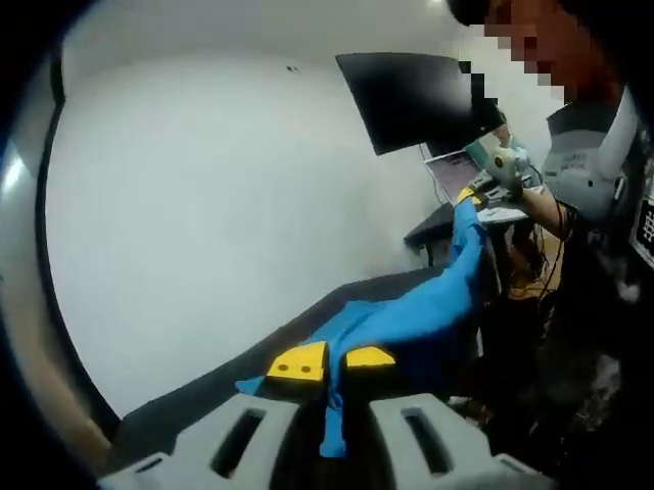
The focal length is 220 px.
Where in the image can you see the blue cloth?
(419,306)

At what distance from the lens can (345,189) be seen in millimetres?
1242

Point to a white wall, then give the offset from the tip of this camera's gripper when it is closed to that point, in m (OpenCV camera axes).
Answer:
(204, 204), offset (-0.495, -0.209, 0.616)

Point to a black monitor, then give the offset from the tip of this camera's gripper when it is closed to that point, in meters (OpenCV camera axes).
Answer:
[409, 97], offset (0.264, -0.543, 0.440)

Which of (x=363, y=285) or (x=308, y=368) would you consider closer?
(x=308, y=368)

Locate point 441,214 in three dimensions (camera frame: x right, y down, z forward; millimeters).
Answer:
(917, -248, 1609)

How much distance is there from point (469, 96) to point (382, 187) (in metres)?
0.922

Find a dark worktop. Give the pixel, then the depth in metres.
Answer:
(255,362), 0.564 metres

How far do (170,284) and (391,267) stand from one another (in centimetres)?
120.5

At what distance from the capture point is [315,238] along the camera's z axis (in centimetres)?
102.9

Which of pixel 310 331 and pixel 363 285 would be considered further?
pixel 363 285

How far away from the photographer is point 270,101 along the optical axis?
1054mm

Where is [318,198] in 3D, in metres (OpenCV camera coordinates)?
(-0.065, -0.240, 1.101)

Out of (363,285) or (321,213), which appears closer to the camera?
(363,285)

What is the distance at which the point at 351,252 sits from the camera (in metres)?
1.149

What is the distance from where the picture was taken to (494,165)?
12.38 inches

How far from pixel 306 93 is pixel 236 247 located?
1.207 m

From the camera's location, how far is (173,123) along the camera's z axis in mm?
681

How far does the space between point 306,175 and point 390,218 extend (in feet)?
2.240

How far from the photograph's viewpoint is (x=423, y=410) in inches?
1.79

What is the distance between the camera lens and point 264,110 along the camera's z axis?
3.332 ft
